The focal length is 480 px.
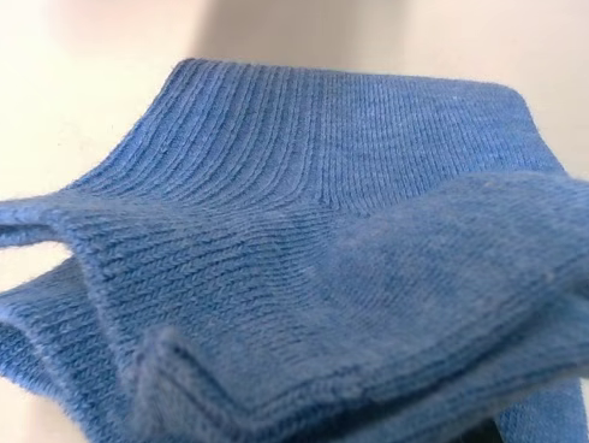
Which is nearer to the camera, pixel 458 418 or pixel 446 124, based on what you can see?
pixel 458 418

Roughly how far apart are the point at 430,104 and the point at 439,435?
96 mm

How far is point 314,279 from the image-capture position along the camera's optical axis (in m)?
0.084

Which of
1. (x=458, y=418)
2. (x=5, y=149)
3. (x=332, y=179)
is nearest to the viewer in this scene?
(x=458, y=418)

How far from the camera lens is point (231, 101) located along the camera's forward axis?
13.3 cm

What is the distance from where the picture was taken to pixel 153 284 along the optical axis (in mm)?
74

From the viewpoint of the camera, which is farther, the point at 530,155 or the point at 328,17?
the point at 328,17

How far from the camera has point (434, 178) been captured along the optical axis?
0.118 m

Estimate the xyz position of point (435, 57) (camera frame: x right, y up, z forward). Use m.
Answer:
(0.053, 0.062, 0.181)

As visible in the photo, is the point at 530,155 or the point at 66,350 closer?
the point at 66,350

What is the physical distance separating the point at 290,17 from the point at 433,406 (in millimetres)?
172

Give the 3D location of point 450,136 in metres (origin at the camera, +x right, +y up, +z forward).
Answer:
(0.041, 0.022, 0.127)

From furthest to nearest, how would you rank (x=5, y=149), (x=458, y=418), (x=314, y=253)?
(x=5, y=149) > (x=314, y=253) > (x=458, y=418)

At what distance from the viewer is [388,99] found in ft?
0.449

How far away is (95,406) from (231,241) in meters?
0.034

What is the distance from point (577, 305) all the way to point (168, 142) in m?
0.099

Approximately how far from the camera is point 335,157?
0.407ft

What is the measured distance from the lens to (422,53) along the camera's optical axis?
183 millimetres

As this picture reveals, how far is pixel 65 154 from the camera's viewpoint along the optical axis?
0.534 ft

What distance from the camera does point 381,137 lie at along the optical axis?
12.8 centimetres

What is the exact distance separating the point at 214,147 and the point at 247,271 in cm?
5.4

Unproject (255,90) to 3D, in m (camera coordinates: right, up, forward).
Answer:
(-0.011, 0.036, 0.136)

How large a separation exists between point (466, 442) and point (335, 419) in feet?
0.059
